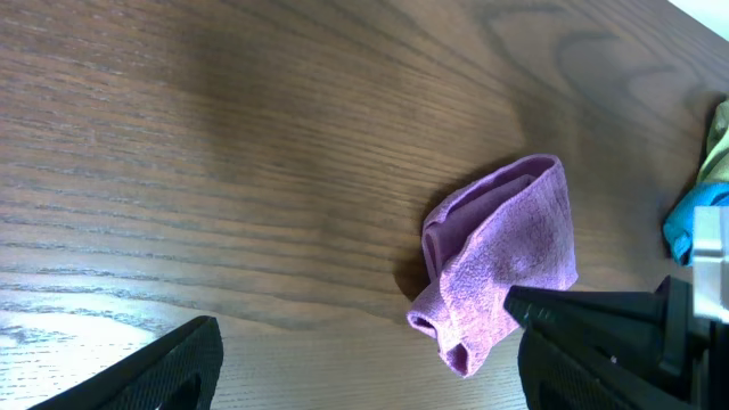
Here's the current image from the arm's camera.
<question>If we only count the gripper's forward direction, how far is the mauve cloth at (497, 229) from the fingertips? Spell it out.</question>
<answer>Sixteen centimetres</answer>
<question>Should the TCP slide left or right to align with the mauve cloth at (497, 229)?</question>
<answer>Right</answer>
